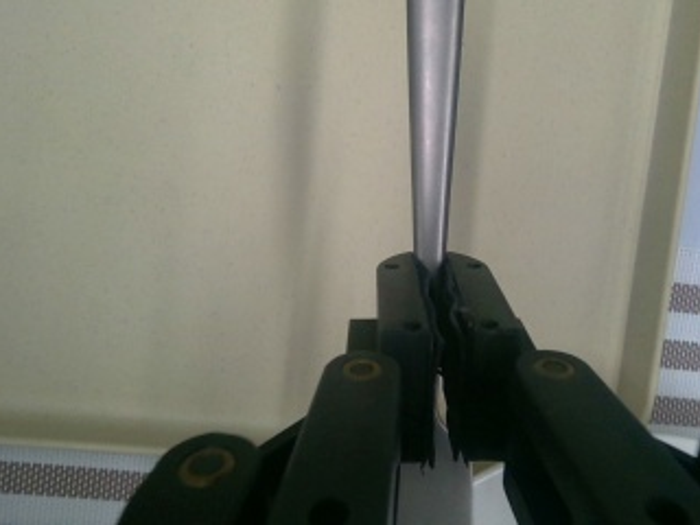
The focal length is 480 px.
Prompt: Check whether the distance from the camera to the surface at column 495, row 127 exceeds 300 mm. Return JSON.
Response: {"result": false}

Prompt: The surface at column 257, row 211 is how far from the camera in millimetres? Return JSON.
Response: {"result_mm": 171}

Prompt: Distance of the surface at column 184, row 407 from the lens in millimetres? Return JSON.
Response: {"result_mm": 175}

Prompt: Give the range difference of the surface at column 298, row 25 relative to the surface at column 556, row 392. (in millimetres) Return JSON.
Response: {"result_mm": 105}

